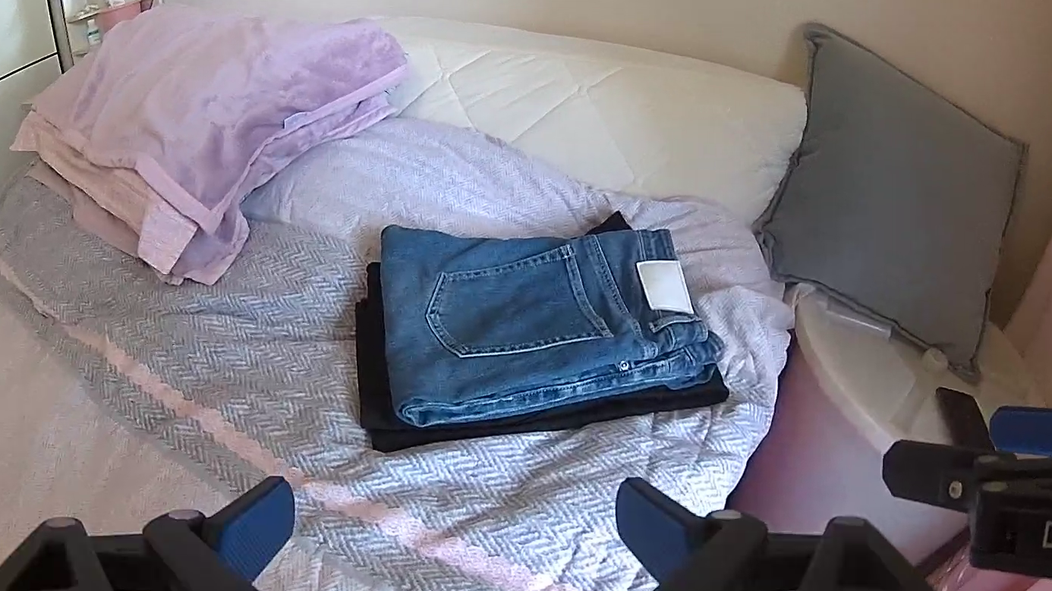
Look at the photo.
Of the two sideways gaps around the pink garment at pixel (190, 105), is the gap to the left border the smaller one? yes
Would the pink garment at pixel (190, 105) get closer to the centre if the camera's view shifted right? no
